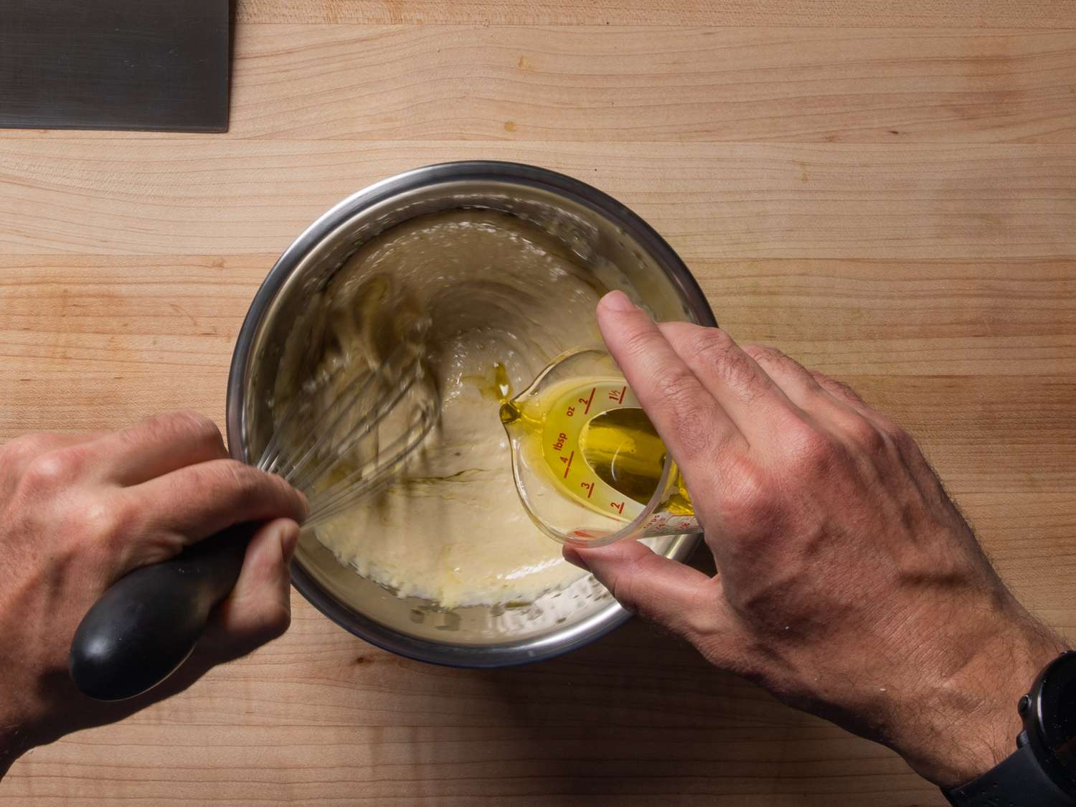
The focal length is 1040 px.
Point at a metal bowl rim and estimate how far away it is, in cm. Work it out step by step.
Pixel: (325, 229)
Edges: (441, 660), (467, 161)
Size in pixels = √((467 - 441)² + (660 - 161)²) = 500 px
True size ≈ 18.3 cm
Distance from the camera = focal length × true size / size in pixels = 1040 × 18.3 / 500 = 38.1 cm
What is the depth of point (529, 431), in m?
0.433
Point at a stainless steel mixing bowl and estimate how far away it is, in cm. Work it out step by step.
Pixel: (309, 273)
Edges: (425, 661), (477, 161)
Size in pixels = √((477 - 425)² + (661 - 161)²) = 503 px
True size ≈ 18.6 cm
Distance from the camera = focal length × true size / size in pixels = 1040 × 18.6 / 503 = 38.5 cm
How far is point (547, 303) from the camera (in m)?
0.449
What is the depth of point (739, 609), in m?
0.322
